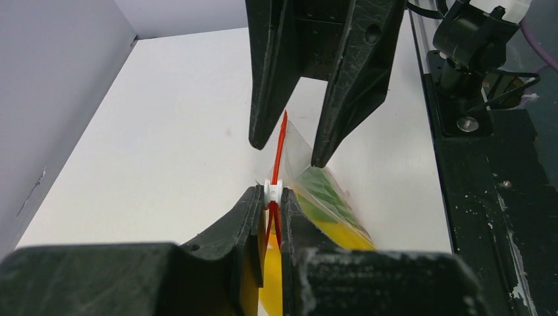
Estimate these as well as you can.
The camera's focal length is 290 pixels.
Of the two, pixel (61, 299) and pixel (15, 144), the farther is pixel (15, 144).
Of the two, pixel (26, 55) and pixel (446, 81), the farther is pixel (26, 55).
Of the two, pixel (192, 137) and pixel (403, 176), the farther is pixel (192, 137).
The camera is separated from pixel (495, 206) by 378 millimetres.
The real-world distance between pixel (192, 137) and pixel (403, 176) is approximately 382 millimetres.
